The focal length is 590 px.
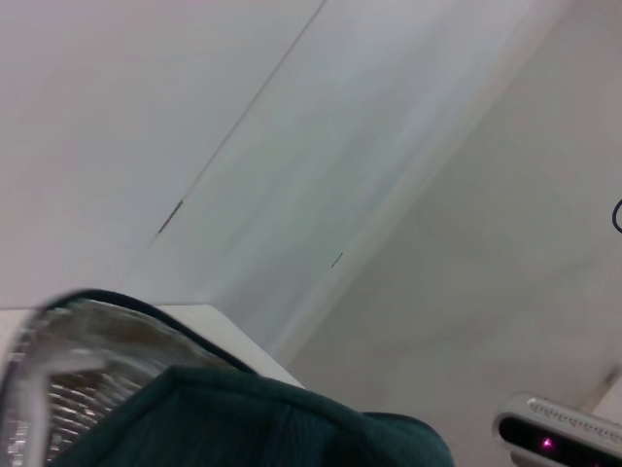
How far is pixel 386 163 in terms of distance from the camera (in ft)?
3.756

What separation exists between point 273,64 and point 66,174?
0.239m

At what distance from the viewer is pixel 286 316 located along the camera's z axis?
4.257ft

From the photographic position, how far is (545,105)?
1593mm

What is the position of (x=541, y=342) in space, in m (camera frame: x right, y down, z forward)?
(0.612, 0.276, 1.543)

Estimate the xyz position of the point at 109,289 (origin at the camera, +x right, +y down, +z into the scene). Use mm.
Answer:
(-204, 56, 621)

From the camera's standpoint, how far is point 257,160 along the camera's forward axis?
698mm

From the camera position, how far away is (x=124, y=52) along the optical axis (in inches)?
16.83

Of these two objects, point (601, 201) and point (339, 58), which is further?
point (601, 201)

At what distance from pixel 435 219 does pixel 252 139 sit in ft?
3.482

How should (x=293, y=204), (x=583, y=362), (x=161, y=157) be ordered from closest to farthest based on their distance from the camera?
(x=161, y=157) < (x=293, y=204) < (x=583, y=362)

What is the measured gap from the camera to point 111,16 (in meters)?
0.399

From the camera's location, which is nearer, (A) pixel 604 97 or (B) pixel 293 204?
(B) pixel 293 204

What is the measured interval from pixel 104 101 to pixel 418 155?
3.147ft

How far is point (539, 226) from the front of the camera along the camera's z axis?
5.146 ft

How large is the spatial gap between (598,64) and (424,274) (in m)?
0.714

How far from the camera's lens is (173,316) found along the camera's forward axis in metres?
0.752

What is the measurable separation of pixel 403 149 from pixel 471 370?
27.64 inches

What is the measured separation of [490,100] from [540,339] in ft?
2.072

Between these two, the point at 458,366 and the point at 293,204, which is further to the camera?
the point at 458,366

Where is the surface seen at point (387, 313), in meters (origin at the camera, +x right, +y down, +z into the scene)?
(0.228, 0.215, 1.637)

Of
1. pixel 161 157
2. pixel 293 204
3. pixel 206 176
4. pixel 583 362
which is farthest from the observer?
pixel 583 362

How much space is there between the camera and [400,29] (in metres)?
0.791
